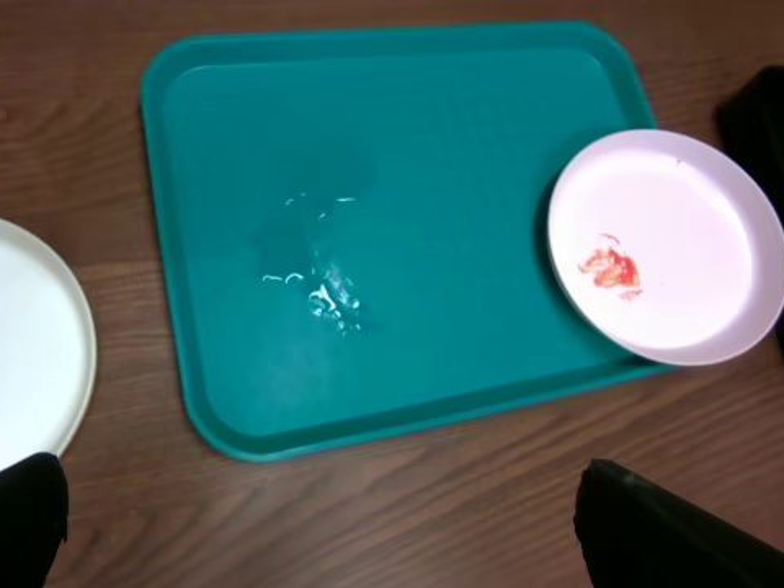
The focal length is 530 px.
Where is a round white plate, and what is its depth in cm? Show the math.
Location: (659, 209)
Edge pixels: (576, 156), (759, 338)
Apparent size = sqrt((759 - 576)^2 + (338 - 156)^2) = 258 px
Physical size ≈ 18.6 cm
Depth = focal length * physical size / apparent size = 530 * 18.6 / 258 = 38.2 cm
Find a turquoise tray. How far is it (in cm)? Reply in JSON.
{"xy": [361, 149], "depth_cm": 40.1}
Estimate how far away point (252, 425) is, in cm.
33.5
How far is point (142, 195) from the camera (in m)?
0.364
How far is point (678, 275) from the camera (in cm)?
41.0
